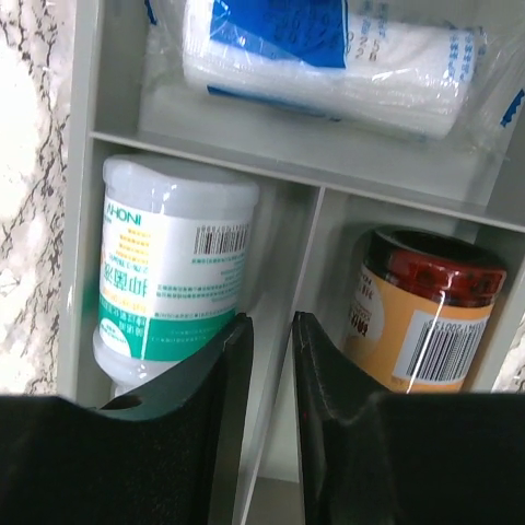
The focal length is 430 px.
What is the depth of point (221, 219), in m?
0.118
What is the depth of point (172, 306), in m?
0.121
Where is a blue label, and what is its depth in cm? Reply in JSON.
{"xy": [278, 30], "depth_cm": 11.1}
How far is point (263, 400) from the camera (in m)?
0.183
